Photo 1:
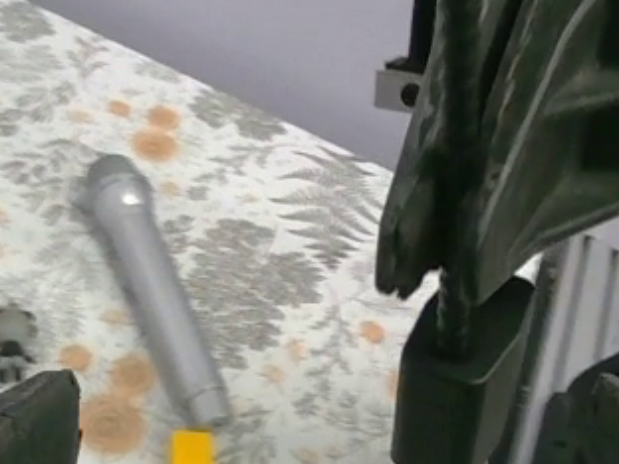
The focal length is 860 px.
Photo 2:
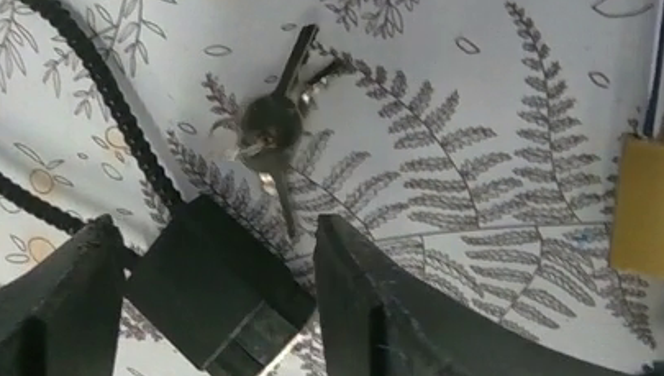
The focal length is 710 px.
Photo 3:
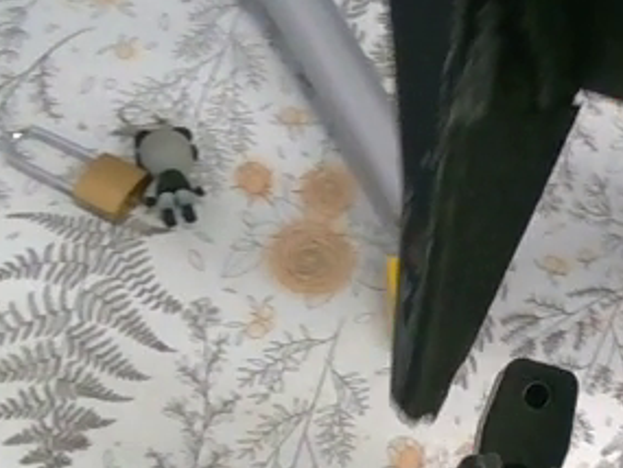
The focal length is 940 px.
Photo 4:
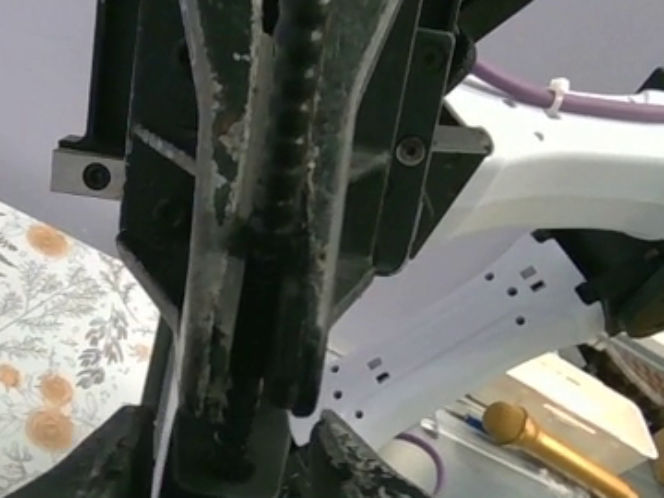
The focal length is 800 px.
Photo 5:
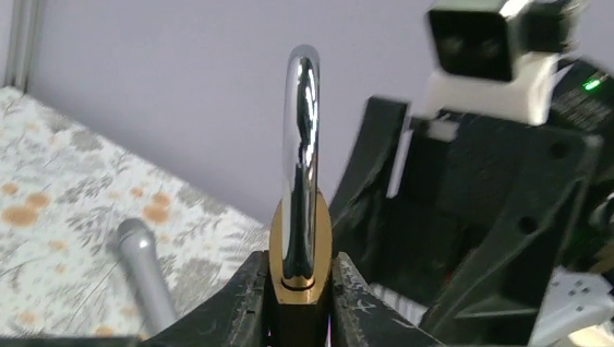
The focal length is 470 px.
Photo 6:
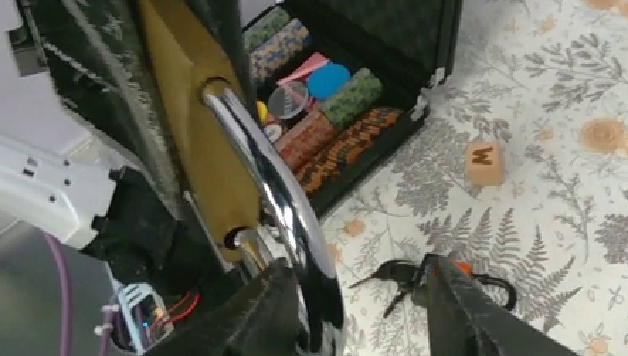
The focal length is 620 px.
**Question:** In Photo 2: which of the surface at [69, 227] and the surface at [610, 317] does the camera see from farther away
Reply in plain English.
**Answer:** The surface at [69, 227] is more distant.

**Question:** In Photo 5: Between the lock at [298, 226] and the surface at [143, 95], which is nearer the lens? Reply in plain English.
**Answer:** The lock at [298, 226], by the look of it.

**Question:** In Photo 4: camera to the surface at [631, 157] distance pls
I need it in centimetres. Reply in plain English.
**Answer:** Looks like 37.4 centimeters.

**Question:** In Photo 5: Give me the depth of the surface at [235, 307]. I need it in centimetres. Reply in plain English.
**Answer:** Close to 9.6 centimeters.

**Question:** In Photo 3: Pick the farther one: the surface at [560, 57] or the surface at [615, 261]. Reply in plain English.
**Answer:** The surface at [615, 261] sits farther back.

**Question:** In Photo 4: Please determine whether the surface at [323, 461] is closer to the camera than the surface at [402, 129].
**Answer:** Yes

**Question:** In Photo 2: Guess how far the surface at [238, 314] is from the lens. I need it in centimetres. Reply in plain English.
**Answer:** About 17.2 centimeters from the camera.

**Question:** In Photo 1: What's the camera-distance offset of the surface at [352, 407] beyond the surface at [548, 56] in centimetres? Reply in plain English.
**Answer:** The surface at [352, 407] is farther by 46.4 centimeters.

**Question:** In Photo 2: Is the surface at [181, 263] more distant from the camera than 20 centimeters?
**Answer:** No

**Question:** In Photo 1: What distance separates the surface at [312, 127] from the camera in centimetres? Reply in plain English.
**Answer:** Roughly 84.7 centimeters.

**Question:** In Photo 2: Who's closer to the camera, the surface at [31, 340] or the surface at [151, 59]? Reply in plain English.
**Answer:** the surface at [31, 340]

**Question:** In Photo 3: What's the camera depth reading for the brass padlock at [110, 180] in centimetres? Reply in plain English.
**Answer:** It's 51.6 centimeters away.

